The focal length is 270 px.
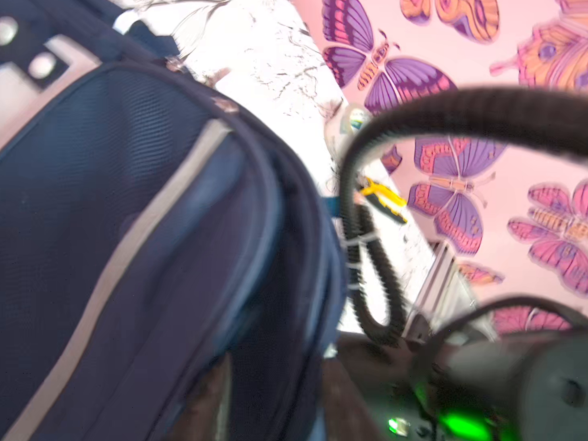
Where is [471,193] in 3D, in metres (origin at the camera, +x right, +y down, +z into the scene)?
(0.350, -0.050, 0.566)

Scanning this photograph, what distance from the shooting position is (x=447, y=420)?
0.391 ft

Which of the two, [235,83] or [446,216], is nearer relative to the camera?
[235,83]

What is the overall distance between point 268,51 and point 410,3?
0.262 m

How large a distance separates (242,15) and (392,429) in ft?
1.743

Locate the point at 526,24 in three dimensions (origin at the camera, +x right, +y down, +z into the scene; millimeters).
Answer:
(337, -267, 421)

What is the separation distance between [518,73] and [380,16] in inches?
9.69

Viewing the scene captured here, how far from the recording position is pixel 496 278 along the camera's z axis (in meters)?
0.613

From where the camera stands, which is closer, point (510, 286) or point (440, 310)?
point (440, 310)

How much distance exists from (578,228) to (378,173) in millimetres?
334

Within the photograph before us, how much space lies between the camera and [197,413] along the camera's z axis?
0.070 metres

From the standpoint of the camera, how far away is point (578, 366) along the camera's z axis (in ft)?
0.276

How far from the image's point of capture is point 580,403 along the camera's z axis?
82 millimetres

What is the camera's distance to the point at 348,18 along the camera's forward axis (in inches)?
21.64

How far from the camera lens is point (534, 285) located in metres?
0.575

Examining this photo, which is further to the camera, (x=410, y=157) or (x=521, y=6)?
(x=410, y=157)

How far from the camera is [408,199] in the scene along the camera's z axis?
646 millimetres
